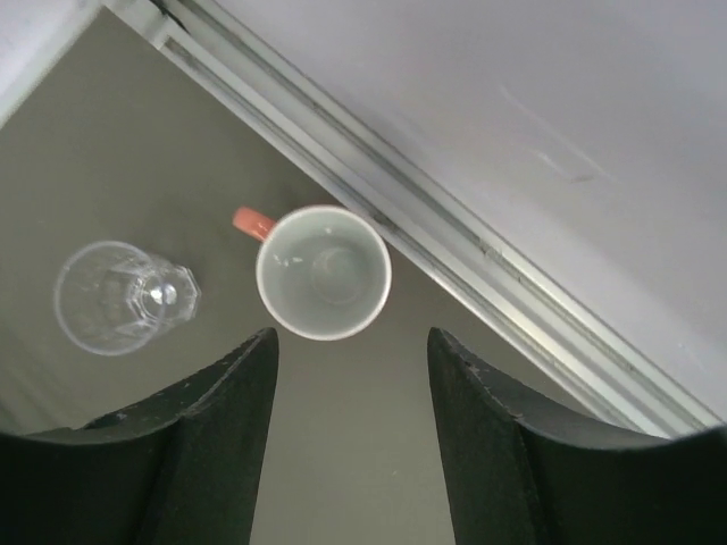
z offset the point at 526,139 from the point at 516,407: 106 millimeters
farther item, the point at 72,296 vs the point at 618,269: The point at 72,296
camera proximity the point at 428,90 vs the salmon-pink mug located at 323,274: The point at 428,90
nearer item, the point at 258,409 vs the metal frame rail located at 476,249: The point at 258,409
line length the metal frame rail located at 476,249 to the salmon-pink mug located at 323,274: 110 millimeters
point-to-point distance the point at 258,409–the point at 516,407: 68 millimeters
